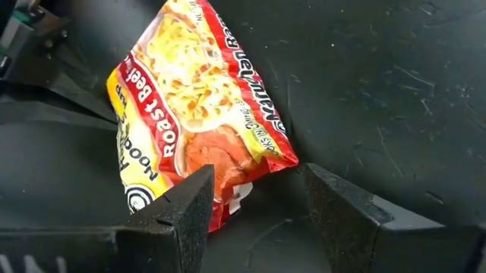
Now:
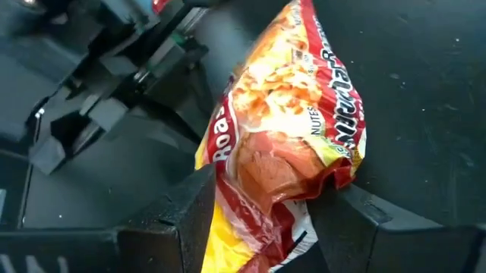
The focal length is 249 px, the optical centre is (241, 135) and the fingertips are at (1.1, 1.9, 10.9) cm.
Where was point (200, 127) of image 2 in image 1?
[87, 100]
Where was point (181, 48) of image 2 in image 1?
[29, 26]
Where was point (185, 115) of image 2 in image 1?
[62, 91]
